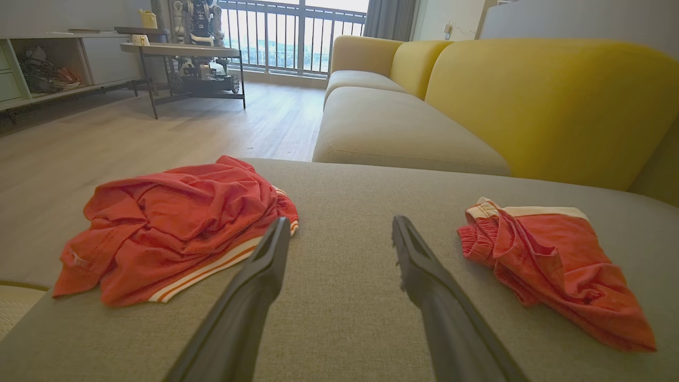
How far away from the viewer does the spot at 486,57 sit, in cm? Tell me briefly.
Seen from the camera, the spot at 486,57 lies at a depth of 95.8 cm.
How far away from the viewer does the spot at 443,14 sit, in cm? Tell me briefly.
Seen from the camera, the spot at 443,14 lies at a depth of 203.6 cm.
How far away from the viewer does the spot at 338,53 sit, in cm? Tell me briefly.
Seen from the camera, the spot at 338,53 lies at a depth of 246.3 cm.
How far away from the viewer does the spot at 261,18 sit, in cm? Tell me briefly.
Seen from the camera, the spot at 261,18 lies at a depth of 307.1 cm.
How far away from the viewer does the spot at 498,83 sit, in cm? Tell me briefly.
Seen from the camera, the spot at 498,83 lies at a depth of 85.8 cm.
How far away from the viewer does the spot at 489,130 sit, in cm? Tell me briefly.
Seen from the camera, the spot at 489,130 lies at a depth of 86.8 cm.
